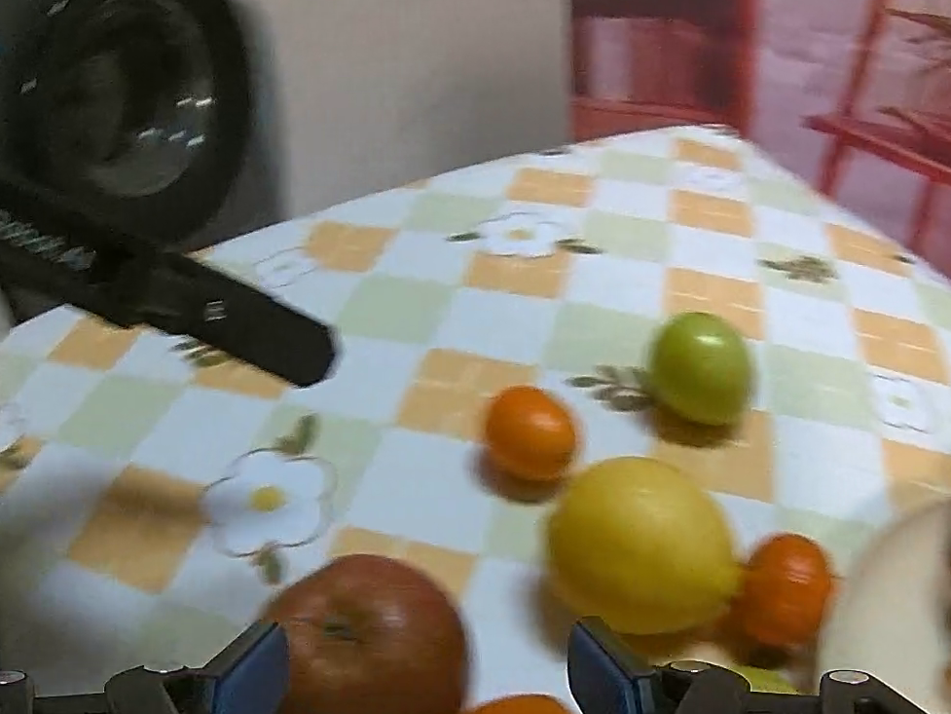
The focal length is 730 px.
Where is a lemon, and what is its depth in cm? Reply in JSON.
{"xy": [637, 539], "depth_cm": 20.7}
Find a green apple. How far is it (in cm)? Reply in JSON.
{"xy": [696, 367], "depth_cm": 27.9}
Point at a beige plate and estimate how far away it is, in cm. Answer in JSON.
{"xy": [891, 626], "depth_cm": 21.7}
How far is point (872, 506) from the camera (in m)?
0.263
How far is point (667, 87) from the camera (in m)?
0.698
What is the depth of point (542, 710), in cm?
19.1
